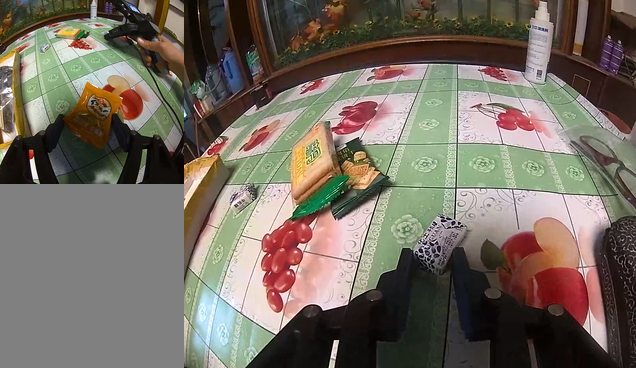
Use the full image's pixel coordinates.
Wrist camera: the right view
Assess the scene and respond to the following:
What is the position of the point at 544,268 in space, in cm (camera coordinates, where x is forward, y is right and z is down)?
(10.7, 8.5, 5.3)

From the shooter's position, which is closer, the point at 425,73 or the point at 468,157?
the point at 468,157

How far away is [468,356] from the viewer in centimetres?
8.1

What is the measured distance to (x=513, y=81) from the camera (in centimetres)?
32.3

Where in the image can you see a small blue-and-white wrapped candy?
(441, 245)

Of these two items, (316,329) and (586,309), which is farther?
(586,309)

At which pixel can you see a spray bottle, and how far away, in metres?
[537, 45], 0.269 metres

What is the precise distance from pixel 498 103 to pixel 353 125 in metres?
0.194

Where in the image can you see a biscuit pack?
[313,162]

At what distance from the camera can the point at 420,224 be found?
0.144 meters

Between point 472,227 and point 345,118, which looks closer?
point 472,227

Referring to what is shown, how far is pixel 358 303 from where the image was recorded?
0.071m

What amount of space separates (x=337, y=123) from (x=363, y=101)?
63 mm

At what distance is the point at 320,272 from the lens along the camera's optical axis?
12.7 cm

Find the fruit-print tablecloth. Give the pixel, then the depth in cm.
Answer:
[459, 169], 17.6 cm

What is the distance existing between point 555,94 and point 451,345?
1.291ft

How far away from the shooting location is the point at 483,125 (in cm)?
22.2

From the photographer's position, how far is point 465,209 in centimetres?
14.7

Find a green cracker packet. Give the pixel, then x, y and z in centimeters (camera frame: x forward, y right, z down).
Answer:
(360, 172), at (17.3, -4.2, -1.0)

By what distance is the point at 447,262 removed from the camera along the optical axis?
11.6 centimetres

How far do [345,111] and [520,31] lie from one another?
3.536 feet

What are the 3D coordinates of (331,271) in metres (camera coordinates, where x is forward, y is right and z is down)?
(0.127, -0.054, 0.057)
